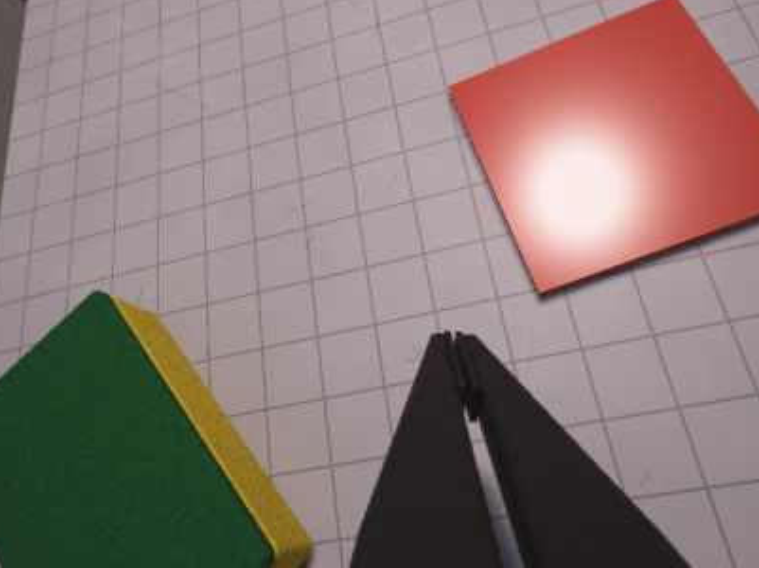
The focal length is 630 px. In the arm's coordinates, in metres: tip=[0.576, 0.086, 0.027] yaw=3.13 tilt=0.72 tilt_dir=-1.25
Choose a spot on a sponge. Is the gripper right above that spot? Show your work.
Sponge: pixel (118, 457)
Where the gripper would land if lowered straight down: (480, 383)
Error right in the picture ≈ -0.107 m
Error up in the picture ≈ -0.023 m
Picture right, in the arm's axes = (cos(yaw), sin(yaw)) = (cos(3.13), sin(3.13)) = (-1.000, 0.012)
Picture up, in the arm's axes = (-sin(yaw), cos(yaw)) = (-0.012, -1.000)
Move = error right × picture right + error up × picture up = -0.107 × (-1.000, 0.012) + (-0.023) × (-0.012, -1.000) = (0.107, 0.022) m
Goal = tip + move = (0.576, 0.086) + (0.107, 0.022) = (0.683, 0.108) m
Length of the move = √(0.107² + 0.022²) = 0.109 m
Lined up (within 0.02 m)? 0.109 ≥ 0.02, so no
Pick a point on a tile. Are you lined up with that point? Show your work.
Tile: pixel (623, 146)
Where the gripper would land if lowered straight down: (480, 383)
Error right in the picture ≈ 0.055 m
Error up in the picture ≈ 0.078 m
Picture right, in the arm's axes = (cos(yaw), sin(yaw)) = (cos(3.13), sin(3.13)) = (-1.000, 0.012)
Picture up, in the arm's axes = (-sin(yaw), cos(yaw)) = (-0.012, -1.000)
Move = error right × picture right + error up × picture up = 0.055 × (-1.000, 0.012) + 0.078 × (-0.012, -1.000) = (-0.056, -0.077) m
Goal = tip + move = (0.576, 0.086) + (-0.056, -0.077) = (0.520, 0.009) m
Length of the move = √((-0.056)² + (-0.077)²) = 0.095 m
Lined up (within 0.02 m)? 0.095 ≥ 0.02, so no
